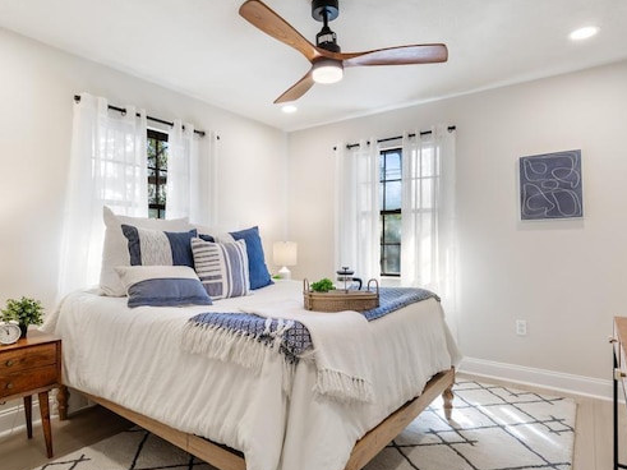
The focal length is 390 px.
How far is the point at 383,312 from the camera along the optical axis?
6.31 feet

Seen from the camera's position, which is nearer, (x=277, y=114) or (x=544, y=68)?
(x=544, y=68)

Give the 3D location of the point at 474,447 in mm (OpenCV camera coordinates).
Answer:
(933, 1235, 2254)

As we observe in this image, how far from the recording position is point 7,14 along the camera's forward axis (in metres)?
2.38

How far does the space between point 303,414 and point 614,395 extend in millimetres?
1726

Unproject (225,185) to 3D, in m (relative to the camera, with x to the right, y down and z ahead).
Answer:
(-0.91, -0.50, 4.06)

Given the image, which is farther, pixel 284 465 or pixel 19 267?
pixel 19 267

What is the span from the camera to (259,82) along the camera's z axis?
3426 millimetres

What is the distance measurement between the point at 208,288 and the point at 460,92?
2.84m

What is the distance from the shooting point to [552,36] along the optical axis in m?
2.70

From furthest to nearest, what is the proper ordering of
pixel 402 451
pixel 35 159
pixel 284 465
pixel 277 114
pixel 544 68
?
1. pixel 277 114
2. pixel 544 68
3. pixel 35 159
4. pixel 402 451
5. pixel 284 465

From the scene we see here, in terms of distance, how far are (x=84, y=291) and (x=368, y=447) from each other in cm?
197

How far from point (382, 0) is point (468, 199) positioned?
1983 mm

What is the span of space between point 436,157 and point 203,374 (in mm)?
2948

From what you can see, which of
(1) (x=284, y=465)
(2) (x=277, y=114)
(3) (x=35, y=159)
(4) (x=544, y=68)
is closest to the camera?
(1) (x=284, y=465)

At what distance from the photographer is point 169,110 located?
11.5ft

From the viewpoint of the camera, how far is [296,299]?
2402 millimetres

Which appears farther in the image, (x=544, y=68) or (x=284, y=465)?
(x=544, y=68)

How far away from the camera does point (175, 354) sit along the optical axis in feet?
5.81

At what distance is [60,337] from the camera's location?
227 cm

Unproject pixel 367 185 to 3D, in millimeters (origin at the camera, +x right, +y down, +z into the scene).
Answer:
(563, -515, 4171)

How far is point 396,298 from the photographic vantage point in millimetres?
2267

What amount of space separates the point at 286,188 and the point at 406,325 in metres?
3.09
